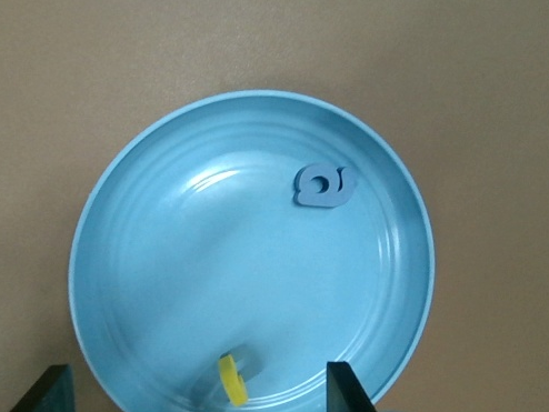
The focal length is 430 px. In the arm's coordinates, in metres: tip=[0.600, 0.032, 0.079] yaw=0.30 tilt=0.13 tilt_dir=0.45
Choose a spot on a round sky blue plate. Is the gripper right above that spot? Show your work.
Round sky blue plate: at (143, 289)
Where the gripper would land: (189, 304)
Offset right in the image ≈ -0.025 m
Offset up in the image ≈ 0.010 m
Image right, in the arm's axes = (cos(yaw), sin(yaw)) = (cos(0.30), sin(0.30)) = (0.955, 0.296)
Image up, in the arm's axes = (-sin(yaw), cos(yaw)) = (-0.296, 0.955)
Move = offset right × image right + offset up × image up = -0.025 × (0.955, 0.296) + 0.010 × (-0.296, 0.955) = (-0.027, 0.002) m
Goal = tip + move = (0.600, 0.032) + (-0.027, 0.002) = (0.573, 0.034) m
Distance to move = √((-0.027)² + 0.002²) = 0.027 m
Lined up (within 0.02 m)? 0.027 ≥ 0.02, so no
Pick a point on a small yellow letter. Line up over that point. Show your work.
Small yellow letter: at (230, 378)
Where the gripper would land: (189, 304)
Offset right in the image ≈ 0.020 m
Offset up in the image ≈ -0.037 m
Image right, in the arm's axes = (cos(yaw), sin(yaw)) = (cos(0.30), sin(0.30)) = (0.955, 0.296)
Image up, in the arm's axes = (-sin(yaw), cos(yaw)) = (-0.296, 0.955)
Move = offset right × image right + offset up × image up = 0.020 × (0.955, 0.296) + (-0.037) × (-0.296, 0.955) = (0.030, -0.029) m
Goal = tip + move = (0.600, 0.032) + (0.030, -0.029) = (0.630, 0.003) m
Distance to move = √(0.030² + (-0.029)²) = 0.042 m
Lined up before moving (within 0.02 m)? 0.042 ≥ 0.02, so no
